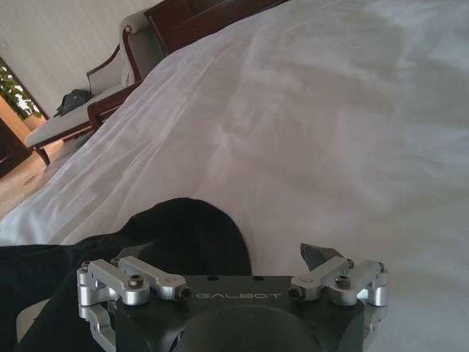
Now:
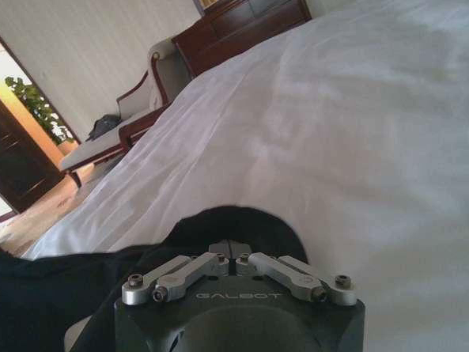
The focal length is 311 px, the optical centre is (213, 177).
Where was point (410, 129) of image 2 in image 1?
[357, 125]
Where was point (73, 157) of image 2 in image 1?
[40, 132]
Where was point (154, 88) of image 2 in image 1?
[126, 63]
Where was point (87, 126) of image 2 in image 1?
[55, 101]
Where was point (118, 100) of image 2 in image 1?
[88, 74]
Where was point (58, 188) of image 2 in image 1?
[25, 165]
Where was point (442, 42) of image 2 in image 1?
[396, 39]
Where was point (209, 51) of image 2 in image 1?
[183, 26]
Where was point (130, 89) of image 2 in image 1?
[100, 64]
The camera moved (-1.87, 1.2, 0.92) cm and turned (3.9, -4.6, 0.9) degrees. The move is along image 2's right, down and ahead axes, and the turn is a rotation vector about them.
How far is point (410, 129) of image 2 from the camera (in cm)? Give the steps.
Same point in image 1: (357, 125)
Lens distortion: small
Corrected for the turn = (357, 125) rotated by (-3.9, 4.6, -0.9) degrees = (386, 142)
Parallax in x = 386 - 410 = -24 px
Pixels from centre = 386 - 213 = 173 px
Depth = (focal length * move right - pixels from centre * move ahead) / parallax = (311 * (-1.87) - 173 * 0.92) / (-24) = (-581.57 - 159.16) / (-24) = -740.73 / (-24) = 30.9 cm
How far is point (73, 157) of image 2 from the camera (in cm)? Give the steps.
Same point in image 1: (40, 132)
Lens distortion: small
Corrected for the turn = (40, 132) rotated by (-3.9, 4.6, -0.9) degrees = (72, 157)
Parallax in x = 72 - 73 = -1 px, too small to triangulate
Estimated depth: about 357.3 cm
